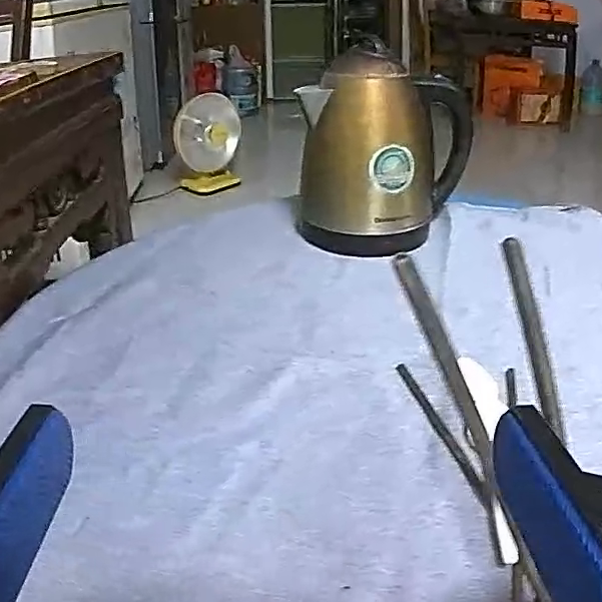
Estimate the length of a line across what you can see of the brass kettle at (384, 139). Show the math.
Physical size ≈ 23.0 cm
Opposite edges: (381, 45), (388, 253)
Apparent size = √((388 − 381)² + (253 − 45)²) = 208 px
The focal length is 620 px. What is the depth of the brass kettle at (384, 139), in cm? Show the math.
Depth = focal length × physical size ÷ apparent size = 620 × 23.0 ÷ 208 = 68.6 cm
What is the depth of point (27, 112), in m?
0.61
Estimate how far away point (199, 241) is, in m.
0.72
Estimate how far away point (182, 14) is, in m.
3.60
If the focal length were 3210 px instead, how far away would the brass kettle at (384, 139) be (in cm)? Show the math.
Depth = focal length × physical size ÷ apparent size = 3210 × 23.0 ÷ 208 = 355.0 cm
